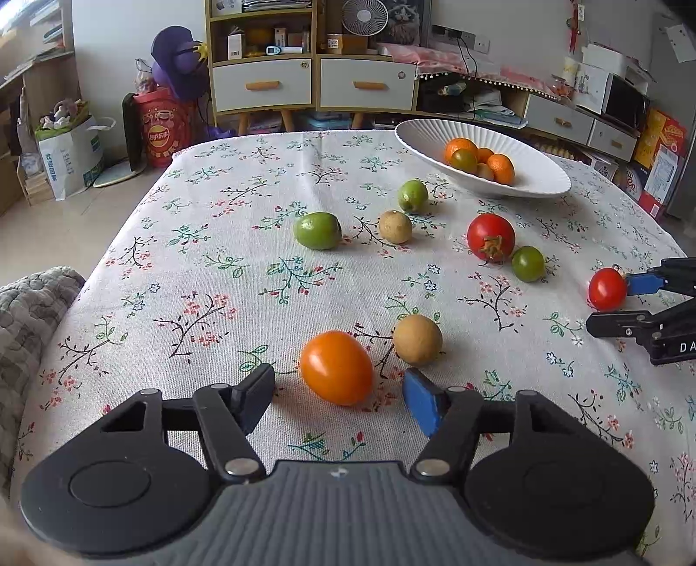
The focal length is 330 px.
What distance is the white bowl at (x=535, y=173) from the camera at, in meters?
The white bowl at (x=535, y=173) has a depth from the camera of 0.316 m.
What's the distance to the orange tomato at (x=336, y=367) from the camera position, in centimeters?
The depth of the orange tomato at (x=336, y=367) is 14.0 cm.
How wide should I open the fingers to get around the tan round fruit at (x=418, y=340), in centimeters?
The breadth of the tan round fruit at (x=418, y=340) is about 2.5 cm.
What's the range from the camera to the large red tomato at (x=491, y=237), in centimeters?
The large red tomato at (x=491, y=237) appears at a camera distance of 21.1 cm.
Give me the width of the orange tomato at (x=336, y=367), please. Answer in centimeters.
The orange tomato at (x=336, y=367) is approximately 3.1 cm in width.
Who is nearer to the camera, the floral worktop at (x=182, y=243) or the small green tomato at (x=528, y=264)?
Of the floral worktop at (x=182, y=243) and the small green tomato at (x=528, y=264), the lower depth value goes to the small green tomato.
